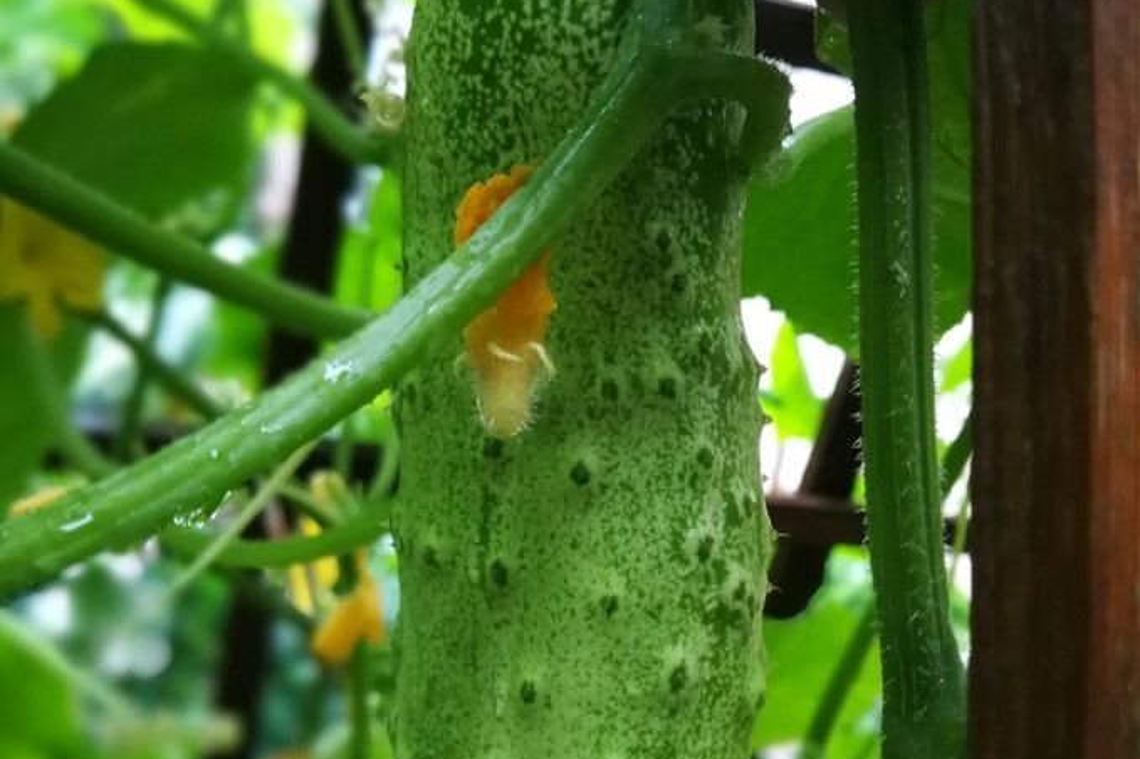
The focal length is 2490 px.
Does the dried flower remnant on cucumber tip at 506,319 have a width larger than 0.8 inches? (yes/no)
=> No.
Roughly how long would you say the dried flower remnant on cucumber tip at 506,319 is? A rough figure will do.
=> Around 1 inch.
From where the camera stands, is the large green leaf at 826,198 or the dried flower remnant on cucumber tip at 506,319 closer?
=> The dried flower remnant on cucumber tip.
